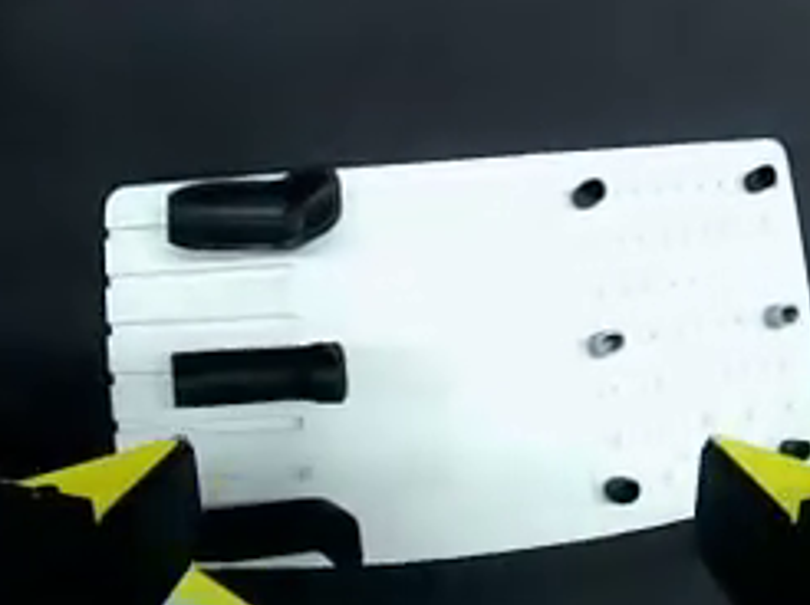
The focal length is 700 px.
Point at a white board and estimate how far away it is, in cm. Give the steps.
Position in the image: (462, 281)
Edges: (447, 161), (479, 551)
Apparent span = √((479 - 447)² + (551 - 161)²) = 391 px
Physical span ≈ 15.6 cm
Distance from the camera = focal length × physical span / apparent span = 700 × 15.6 / 391 = 27.9 cm
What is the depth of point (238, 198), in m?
0.24
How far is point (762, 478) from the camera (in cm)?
8.7
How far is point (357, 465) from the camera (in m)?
0.25
